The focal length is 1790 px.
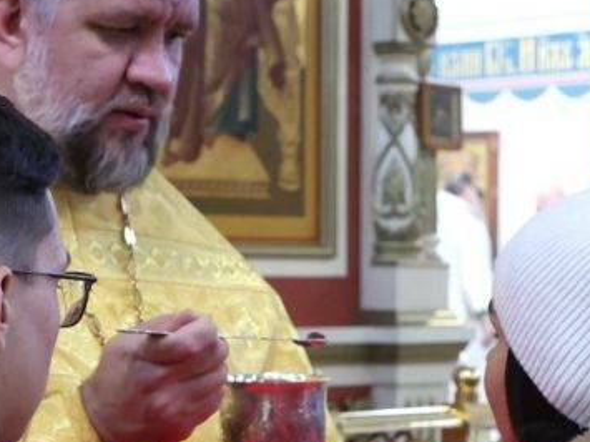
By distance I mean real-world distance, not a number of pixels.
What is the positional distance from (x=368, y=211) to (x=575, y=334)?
18.3ft

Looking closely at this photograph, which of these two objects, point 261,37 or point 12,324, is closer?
point 12,324

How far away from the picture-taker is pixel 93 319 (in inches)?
104

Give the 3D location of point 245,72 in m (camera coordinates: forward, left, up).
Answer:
(6.88, 0.19, 0.57)

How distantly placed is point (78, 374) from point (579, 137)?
11.8m

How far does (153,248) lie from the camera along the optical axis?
2.80m

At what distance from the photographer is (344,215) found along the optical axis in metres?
7.13

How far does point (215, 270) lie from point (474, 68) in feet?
40.1

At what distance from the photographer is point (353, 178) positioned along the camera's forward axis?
719 centimetres

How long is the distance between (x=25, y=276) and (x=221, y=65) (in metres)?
5.32

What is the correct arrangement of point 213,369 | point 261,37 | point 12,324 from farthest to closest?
point 261,37 → point 213,369 → point 12,324

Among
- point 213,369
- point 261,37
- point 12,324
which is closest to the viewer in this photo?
point 12,324

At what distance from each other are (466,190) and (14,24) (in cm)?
1120

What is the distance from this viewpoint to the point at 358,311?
7.16m

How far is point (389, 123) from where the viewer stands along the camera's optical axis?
7.15 m

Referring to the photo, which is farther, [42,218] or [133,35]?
[133,35]

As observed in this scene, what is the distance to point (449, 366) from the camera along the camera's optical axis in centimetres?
722

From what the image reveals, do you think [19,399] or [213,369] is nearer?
[19,399]

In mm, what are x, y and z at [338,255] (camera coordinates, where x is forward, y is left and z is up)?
(7110, -172, -136)

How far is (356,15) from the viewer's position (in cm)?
722

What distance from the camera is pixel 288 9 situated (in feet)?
23.0

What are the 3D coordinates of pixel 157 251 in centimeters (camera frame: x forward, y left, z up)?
(280, 22, -5)

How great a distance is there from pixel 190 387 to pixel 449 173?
40.2 ft
